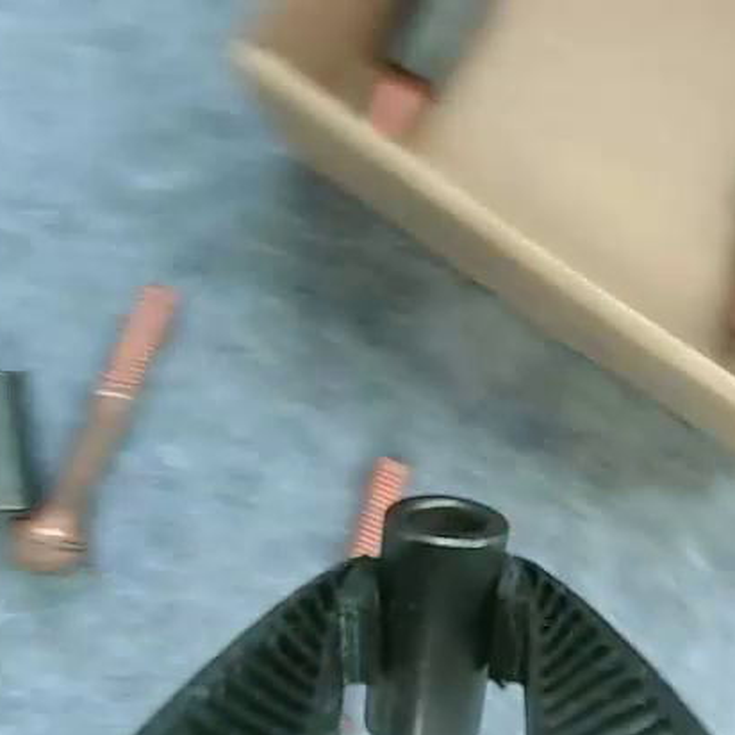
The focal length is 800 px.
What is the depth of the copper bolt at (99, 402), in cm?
19.7
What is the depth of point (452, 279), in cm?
20.6
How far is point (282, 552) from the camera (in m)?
0.205
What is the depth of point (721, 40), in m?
0.203
